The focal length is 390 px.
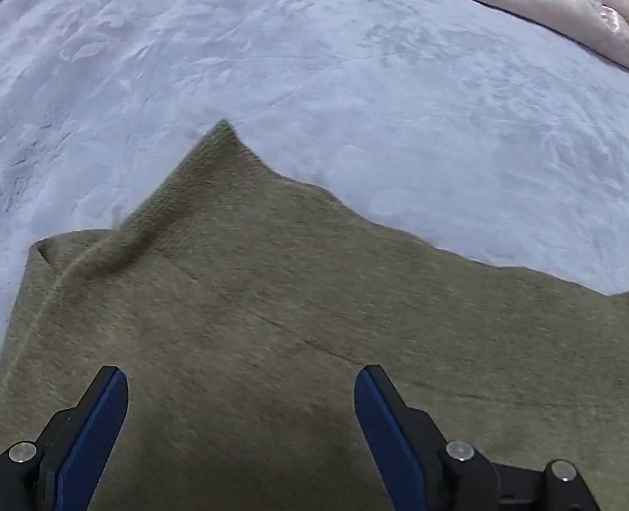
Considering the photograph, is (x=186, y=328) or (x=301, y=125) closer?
(x=186, y=328)

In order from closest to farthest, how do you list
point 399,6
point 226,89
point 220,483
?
1. point 220,483
2. point 226,89
3. point 399,6

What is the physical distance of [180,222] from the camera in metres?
0.198

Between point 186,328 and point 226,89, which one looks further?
point 226,89

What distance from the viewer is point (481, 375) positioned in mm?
183

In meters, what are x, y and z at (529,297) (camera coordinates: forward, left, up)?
(0.196, -0.122, -0.021)

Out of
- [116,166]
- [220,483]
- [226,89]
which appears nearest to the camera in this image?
[220,483]

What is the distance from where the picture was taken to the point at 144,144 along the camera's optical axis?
0.226 m

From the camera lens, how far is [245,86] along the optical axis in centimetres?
24.9

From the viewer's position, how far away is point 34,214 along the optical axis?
200mm

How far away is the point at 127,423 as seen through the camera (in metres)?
0.158

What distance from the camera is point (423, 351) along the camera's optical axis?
0.615 ft

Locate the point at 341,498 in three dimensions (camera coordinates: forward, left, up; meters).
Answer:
(0.156, -0.017, -0.110)

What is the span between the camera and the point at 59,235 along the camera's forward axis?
0.190 m

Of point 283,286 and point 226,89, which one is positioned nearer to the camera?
point 283,286

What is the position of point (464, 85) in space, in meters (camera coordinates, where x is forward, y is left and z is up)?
(0.268, -0.120, 0.129)

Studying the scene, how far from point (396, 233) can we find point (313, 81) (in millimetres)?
123

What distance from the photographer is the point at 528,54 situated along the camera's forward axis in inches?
11.79

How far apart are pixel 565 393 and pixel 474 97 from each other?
209mm

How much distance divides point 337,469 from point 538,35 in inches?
17.51

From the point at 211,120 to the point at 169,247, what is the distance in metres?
0.093

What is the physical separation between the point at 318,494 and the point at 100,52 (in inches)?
13.51
